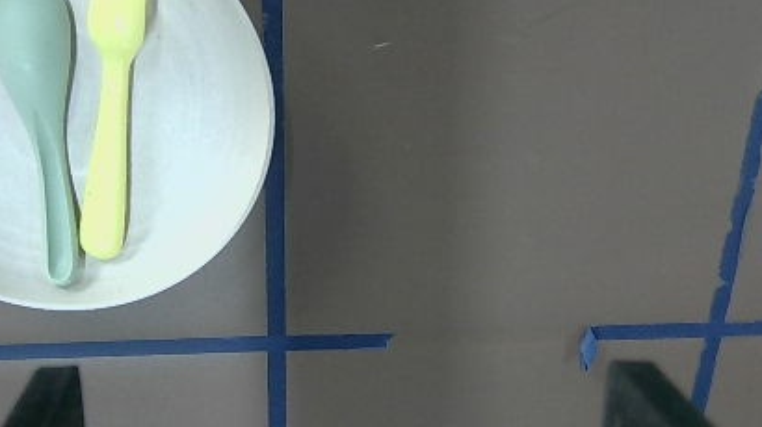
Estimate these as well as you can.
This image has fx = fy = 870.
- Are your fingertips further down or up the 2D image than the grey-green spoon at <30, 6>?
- down
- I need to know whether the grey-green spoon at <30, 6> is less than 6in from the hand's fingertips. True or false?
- false
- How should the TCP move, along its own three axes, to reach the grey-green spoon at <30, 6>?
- 5.0in to the left, 2.5in up and 9.3in forward
